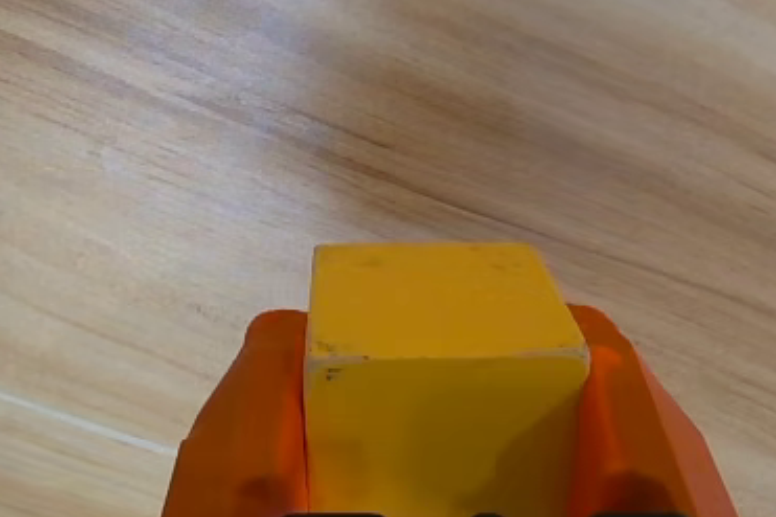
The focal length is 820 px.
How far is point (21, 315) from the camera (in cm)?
21.2
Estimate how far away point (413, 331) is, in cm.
12.2
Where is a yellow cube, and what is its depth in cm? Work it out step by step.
Location: (448, 361)
Edge pixels: (306, 392), (578, 392)
Size in the image = 578 - 306 = 272 px
Actual size: about 3.9 cm
Depth = focal length * actual size / size in the image = 820 * 3.9 / 272 = 11.8 cm
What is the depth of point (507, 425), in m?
0.12
